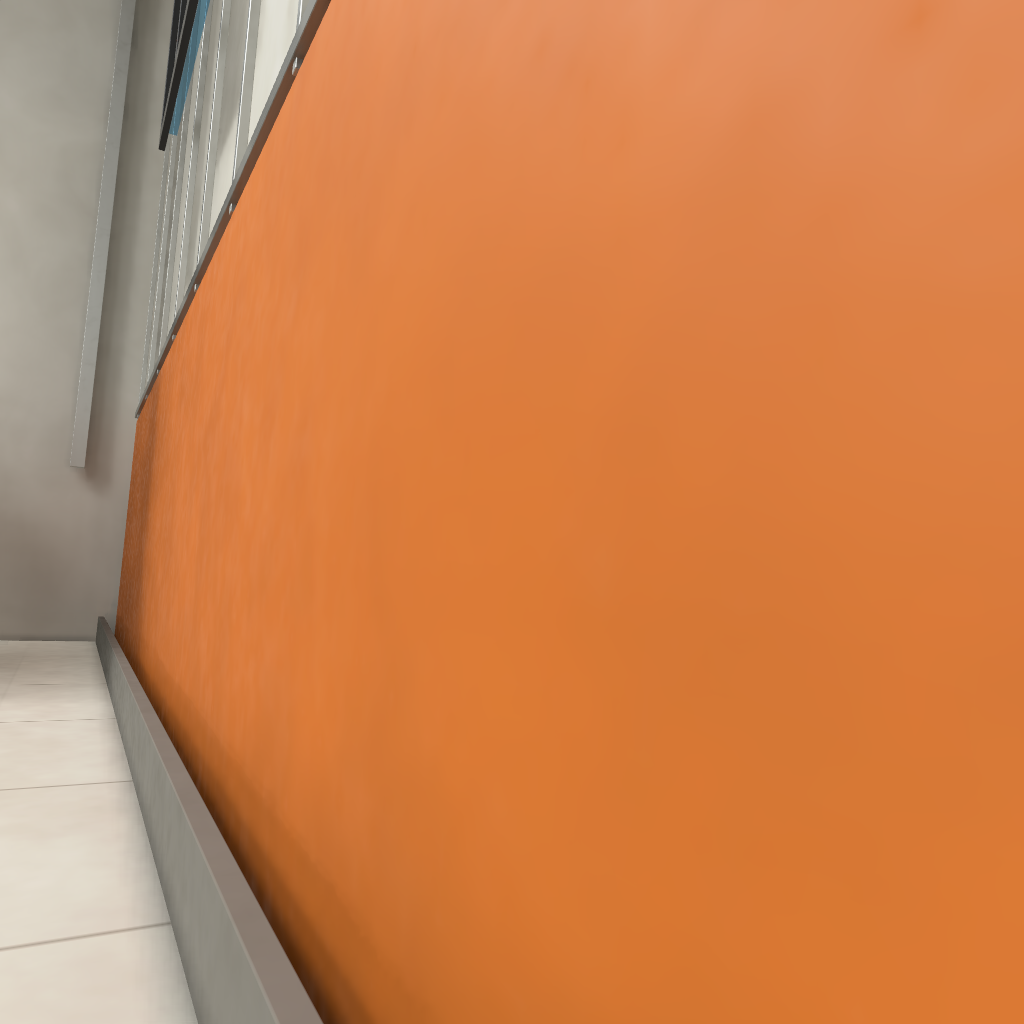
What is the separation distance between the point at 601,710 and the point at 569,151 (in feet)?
0.912

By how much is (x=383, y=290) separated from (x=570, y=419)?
0.327 meters

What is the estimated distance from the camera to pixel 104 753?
4.946 feet

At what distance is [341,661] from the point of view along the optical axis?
25.00 inches

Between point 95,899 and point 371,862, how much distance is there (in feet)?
1.714

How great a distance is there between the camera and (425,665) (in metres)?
0.488

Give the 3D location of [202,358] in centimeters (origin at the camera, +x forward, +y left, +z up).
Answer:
(165.5, 66.9, 33.2)

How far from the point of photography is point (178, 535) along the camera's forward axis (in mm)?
1728

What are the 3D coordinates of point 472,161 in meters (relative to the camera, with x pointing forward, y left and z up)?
(0.499, 0.026, 0.228)

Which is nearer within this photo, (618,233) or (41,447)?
(618,233)

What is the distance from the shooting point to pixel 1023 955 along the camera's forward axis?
0.586 ft

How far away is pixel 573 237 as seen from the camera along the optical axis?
15.03 inches

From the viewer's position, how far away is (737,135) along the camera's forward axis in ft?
0.943

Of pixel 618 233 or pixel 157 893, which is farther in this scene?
pixel 157 893

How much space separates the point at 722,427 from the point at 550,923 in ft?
0.761

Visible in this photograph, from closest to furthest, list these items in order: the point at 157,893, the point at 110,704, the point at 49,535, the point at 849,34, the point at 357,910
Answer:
the point at 849,34, the point at 357,910, the point at 157,893, the point at 110,704, the point at 49,535

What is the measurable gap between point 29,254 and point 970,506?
4247mm

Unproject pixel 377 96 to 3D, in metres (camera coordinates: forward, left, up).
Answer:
(0.701, 0.123, 0.380)

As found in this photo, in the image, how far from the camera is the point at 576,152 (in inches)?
15.24

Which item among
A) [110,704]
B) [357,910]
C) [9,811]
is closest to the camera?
[357,910]

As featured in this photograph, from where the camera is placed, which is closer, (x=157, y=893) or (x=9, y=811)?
(x=157, y=893)

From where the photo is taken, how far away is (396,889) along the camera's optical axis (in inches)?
19.43

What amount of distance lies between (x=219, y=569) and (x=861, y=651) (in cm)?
113.2
